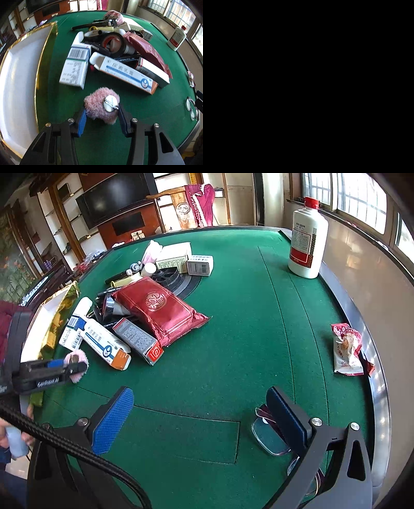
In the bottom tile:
Find the depth of the red pouch seen at (158, 307).
A) 0.573 meters
B) 0.364 meters
C) 0.231 meters
C
does the white bottle seen at (306, 243) exceed 0.1 meters in distance from the camera
A) No
B) Yes
B
What's the camera's distance to the point at (154, 220)?
A) 11.276 meters
B) 3.143 meters
C) 5.953 meters
D) 1.659 meters
D
Tell me the distance from the viewpoint to the point at (319, 243).
A) 0.465 meters
B) 0.196 meters
C) 0.128 meters
D) 0.302 meters
B
Checking: how far is the point at (232, 475) from my camera right now?
A) 0.117 meters
B) 0.255 meters
A
